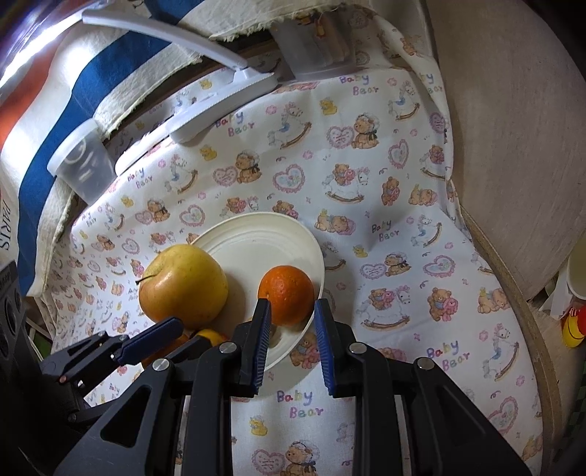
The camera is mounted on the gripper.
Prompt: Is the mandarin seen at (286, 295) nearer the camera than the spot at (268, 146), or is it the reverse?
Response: mandarin seen at (286, 295)

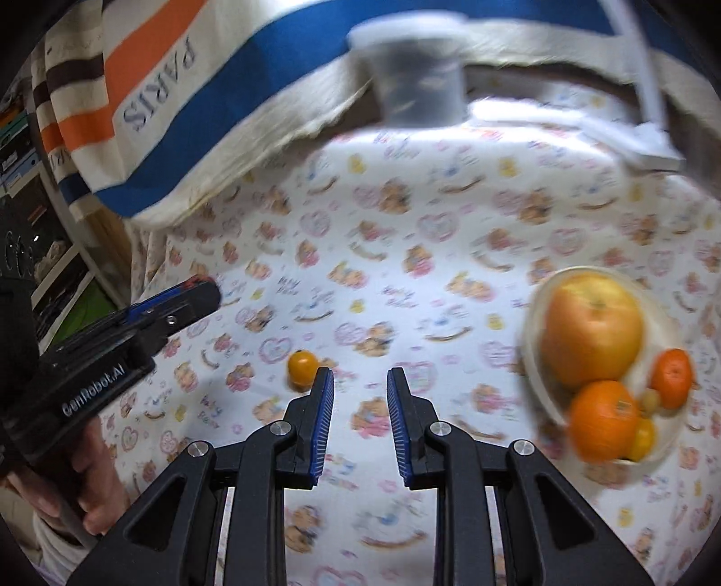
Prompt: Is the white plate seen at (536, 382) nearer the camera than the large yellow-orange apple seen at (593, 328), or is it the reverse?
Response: large yellow-orange apple

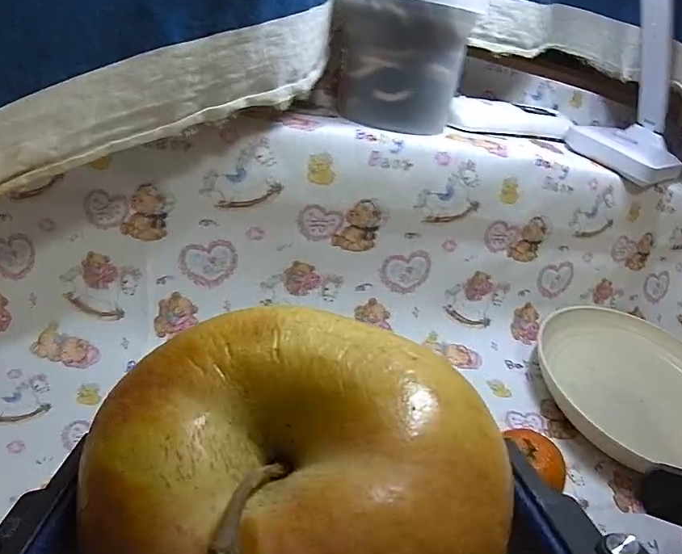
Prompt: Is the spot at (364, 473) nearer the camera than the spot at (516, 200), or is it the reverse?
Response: spot at (364, 473)

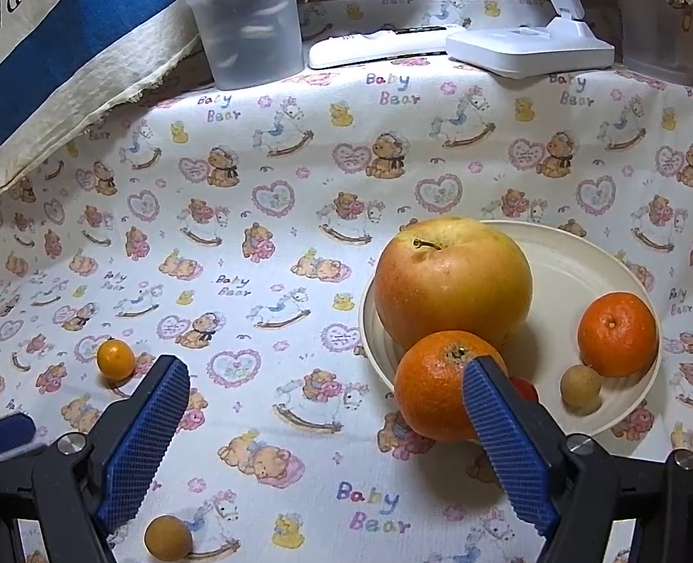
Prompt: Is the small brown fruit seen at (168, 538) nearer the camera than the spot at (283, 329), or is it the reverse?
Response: small brown fruit seen at (168, 538)

